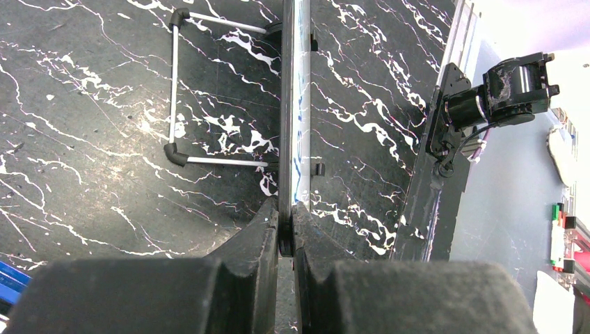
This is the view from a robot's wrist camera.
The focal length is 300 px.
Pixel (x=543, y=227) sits 0.658 meters from the camera.
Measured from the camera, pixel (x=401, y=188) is 0.440 meters away.
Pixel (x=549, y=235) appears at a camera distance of 0.666 meters.
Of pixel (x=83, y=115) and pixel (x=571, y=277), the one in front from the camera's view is pixel (x=83, y=115).
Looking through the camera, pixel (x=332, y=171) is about 0.379 meters away.
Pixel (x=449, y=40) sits 0.569 meters from the camera.
